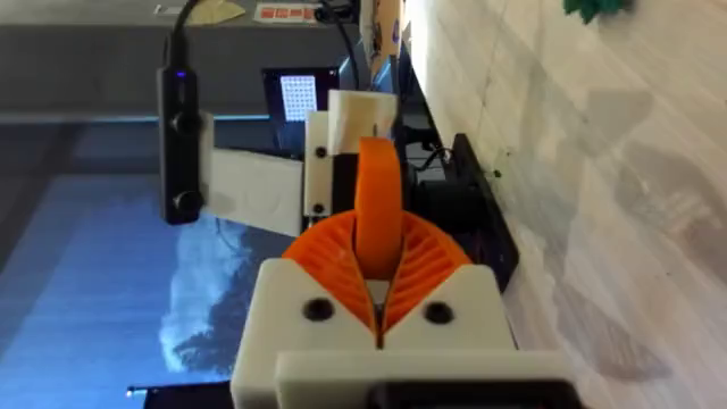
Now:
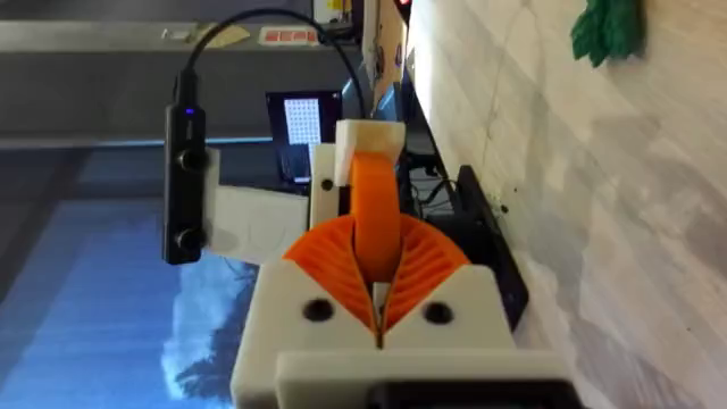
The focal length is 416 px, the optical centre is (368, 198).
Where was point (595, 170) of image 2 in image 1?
[585, 129]
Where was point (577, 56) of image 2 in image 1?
[568, 10]
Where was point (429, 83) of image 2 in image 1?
[426, 56]
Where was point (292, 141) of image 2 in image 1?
[288, 118]
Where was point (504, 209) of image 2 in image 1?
[497, 174]
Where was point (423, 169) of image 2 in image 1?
[419, 144]
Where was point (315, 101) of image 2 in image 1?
[311, 78]
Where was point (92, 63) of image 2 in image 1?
[85, 35]
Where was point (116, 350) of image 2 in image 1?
[114, 323]
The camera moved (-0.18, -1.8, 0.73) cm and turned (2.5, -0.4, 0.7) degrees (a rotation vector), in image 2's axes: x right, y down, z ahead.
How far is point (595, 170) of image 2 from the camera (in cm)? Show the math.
Match in image 1: (585, 129)
Lens distortion: small
Corrected for the turn = (585, 129) rotated by (-2.5, 0.4, -0.7) degrees = (587, 145)
Shift in y = 145 - 170 = -25 px
Pixels from centre = 145 - 198 = -53 px
Depth = (focal length * move down - pixels from centre * move ahead) / shift = (416 * (-1.8) - (-53) * 0.73) / (-25) = (-748.8 - (-38.69)) / (-25) = -710.11 / (-25) = 28.4 cm
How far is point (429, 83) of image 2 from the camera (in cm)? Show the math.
Match in image 1: (426, 56)
Lens distortion: small
Corrected for the turn = (426, 56) rotated by (-2.5, 0.4, -0.7) degrees = (427, 75)
Shift in y = 75 - 83 = -8 px, too small to triangulate
Estimated depth ~ 68.7 cm
